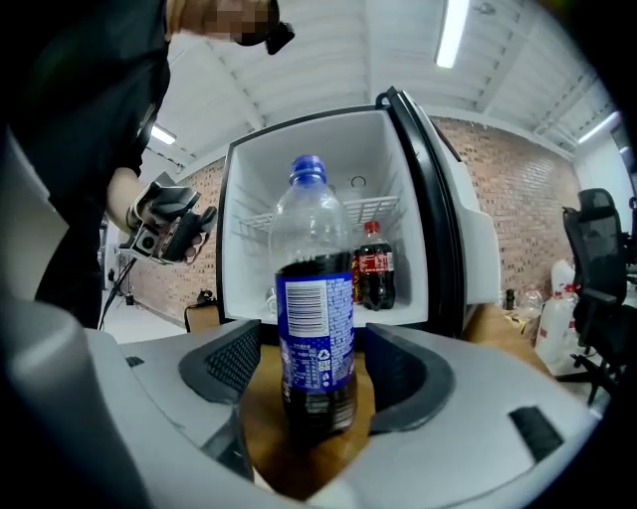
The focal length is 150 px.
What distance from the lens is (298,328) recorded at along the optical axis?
0.08 meters

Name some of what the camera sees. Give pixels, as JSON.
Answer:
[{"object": "small cola bottle", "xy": [374, 265]}]

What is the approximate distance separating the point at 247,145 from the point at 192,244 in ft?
0.99

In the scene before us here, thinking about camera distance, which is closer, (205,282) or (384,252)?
(384,252)

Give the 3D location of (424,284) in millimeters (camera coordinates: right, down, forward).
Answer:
(170, 54, 207)

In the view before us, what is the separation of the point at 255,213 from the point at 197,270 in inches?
78.37

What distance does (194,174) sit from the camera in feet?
6.41

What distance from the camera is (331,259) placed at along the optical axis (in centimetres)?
8.4

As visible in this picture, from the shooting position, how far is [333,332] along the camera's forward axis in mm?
80

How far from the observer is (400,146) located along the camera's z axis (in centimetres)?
22.7

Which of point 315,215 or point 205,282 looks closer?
point 315,215

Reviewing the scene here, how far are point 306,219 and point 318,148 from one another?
1.273 feet

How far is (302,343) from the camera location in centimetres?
7.8

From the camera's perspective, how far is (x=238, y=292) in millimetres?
349

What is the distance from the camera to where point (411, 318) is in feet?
0.68

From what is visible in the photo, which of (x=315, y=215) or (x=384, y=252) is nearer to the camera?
(x=315, y=215)

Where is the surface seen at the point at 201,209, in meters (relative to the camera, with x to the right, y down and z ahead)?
(-1.666, -0.599, 1.802)

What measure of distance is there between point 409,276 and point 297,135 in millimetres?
412
